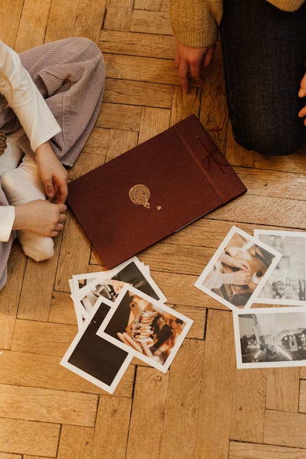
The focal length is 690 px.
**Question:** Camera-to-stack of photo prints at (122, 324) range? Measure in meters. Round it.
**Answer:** 1.4 m.

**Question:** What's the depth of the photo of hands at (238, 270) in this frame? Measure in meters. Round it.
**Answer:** 1.5 m.

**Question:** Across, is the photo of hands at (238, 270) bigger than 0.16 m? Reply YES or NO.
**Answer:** NO.

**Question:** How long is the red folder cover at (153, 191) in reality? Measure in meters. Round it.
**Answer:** 0.3 m.

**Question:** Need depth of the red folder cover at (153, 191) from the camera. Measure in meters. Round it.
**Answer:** 1.5 m.

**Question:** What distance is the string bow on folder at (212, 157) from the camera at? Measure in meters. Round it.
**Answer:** 1.5 m.

